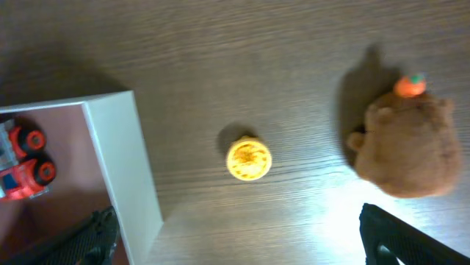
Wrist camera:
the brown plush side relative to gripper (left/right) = right
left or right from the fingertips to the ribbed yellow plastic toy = right
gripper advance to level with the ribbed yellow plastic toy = 17.4cm
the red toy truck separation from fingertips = 30.6cm
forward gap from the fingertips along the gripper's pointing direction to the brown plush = 12.5cm
